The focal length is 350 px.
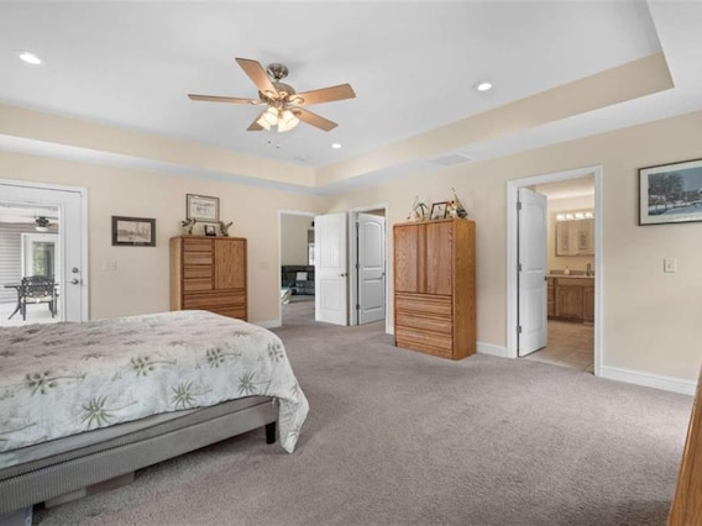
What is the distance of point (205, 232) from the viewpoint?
17.2 ft

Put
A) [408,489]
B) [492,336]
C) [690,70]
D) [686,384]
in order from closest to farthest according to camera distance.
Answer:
[408,489], [690,70], [686,384], [492,336]

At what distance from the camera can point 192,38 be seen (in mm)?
2500

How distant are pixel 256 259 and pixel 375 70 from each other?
12.5ft

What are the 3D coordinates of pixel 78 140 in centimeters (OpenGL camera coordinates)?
(-292, 132, -386)

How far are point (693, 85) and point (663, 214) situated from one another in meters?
1.06

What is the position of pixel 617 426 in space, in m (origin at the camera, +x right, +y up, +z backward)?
(1.87, -1.15, -2.44)

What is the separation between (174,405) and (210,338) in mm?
414

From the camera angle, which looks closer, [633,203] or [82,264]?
[633,203]

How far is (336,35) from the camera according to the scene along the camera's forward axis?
2.45 meters

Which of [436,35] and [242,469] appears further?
[436,35]

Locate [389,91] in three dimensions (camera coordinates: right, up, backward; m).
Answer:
(0.36, 1.59, -3.27)

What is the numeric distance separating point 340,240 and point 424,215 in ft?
6.20

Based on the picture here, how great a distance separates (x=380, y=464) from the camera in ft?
6.70

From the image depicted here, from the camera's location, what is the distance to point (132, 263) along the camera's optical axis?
15.5 feet

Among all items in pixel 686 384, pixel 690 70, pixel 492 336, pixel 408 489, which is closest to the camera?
pixel 408 489

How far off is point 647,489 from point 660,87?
2737mm

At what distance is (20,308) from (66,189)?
4.70 ft

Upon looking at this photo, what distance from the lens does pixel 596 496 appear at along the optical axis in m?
1.74

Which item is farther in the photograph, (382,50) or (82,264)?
(82,264)

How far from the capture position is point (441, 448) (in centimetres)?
220

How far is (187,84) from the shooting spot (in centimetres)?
315

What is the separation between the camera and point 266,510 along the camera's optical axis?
1697mm
